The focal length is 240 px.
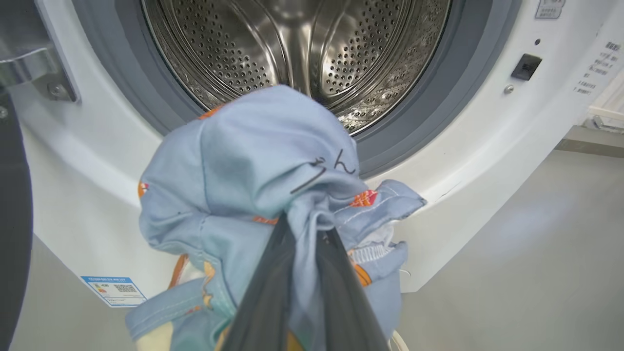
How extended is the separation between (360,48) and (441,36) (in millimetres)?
305

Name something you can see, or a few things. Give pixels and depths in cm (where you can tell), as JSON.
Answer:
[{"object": "blue label sticker", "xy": [113, 289], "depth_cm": 35.2}, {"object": "door", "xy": [12, 220]}, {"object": "steel drum", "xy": [292, 39], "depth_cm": 50.7}]

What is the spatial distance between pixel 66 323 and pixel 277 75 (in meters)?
0.608

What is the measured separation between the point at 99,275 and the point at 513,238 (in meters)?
0.951

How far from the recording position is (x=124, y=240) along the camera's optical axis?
28.3 centimetres

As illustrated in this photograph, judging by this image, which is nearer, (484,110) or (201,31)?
(484,110)

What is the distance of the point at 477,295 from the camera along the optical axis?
52.2 cm

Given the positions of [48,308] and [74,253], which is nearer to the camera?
[74,253]

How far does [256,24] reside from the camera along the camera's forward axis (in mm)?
491

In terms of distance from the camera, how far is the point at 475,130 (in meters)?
0.262

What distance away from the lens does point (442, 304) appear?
0.496m

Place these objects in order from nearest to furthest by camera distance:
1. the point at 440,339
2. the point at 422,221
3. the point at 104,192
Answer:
the point at 104,192
the point at 422,221
the point at 440,339

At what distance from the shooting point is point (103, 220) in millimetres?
259

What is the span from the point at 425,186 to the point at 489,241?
0.522 meters

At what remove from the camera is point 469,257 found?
59.8 centimetres

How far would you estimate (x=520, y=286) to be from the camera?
1.818ft

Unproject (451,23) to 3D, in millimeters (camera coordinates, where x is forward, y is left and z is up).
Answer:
(245, -150, 155)

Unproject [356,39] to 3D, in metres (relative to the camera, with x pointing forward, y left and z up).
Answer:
(0.530, -0.105, 0.291)
